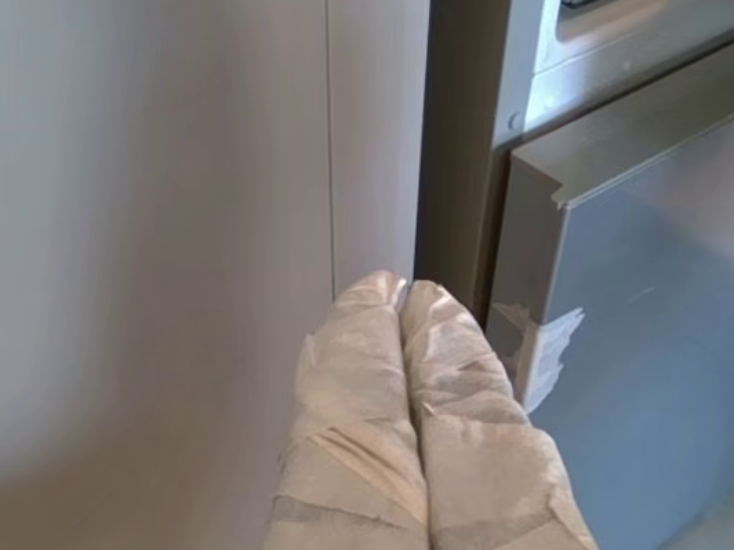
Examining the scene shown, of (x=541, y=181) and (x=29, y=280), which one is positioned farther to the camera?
(x=541, y=181)

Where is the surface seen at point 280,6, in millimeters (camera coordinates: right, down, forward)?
(-41, -124, 428)

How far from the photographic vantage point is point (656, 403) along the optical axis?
0.83 metres

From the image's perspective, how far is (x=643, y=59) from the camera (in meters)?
0.61

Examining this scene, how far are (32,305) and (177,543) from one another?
10.53 inches

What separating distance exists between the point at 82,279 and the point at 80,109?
9.1cm

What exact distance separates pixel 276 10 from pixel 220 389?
0.785 feet

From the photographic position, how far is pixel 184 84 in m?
0.42

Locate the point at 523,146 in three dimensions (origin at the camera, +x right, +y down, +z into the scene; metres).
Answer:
(0.097, -0.080, 0.584)

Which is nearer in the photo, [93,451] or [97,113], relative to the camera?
[97,113]

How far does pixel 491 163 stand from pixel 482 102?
4.0 centimetres

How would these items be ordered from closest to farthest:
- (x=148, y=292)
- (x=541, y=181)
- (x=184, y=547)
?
(x=148, y=292) → (x=541, y=181) → (x=184, y=547)

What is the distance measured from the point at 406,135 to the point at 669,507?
75.6cm

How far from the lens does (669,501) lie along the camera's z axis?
3.555 feet

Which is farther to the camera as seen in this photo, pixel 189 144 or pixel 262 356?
pixel 262 356

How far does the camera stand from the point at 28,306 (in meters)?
0.42

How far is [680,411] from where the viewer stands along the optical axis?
0.90 m

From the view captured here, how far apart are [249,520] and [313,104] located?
34.3 centimetres

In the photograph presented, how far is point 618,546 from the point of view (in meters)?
1.06

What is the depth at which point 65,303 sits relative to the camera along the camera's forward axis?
17.30 inches

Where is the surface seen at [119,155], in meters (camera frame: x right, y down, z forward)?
(-0.114, -0.055, 0.412)

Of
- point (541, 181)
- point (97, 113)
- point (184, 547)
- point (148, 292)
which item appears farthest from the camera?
point (184, 547)

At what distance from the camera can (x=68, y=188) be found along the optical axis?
403mm
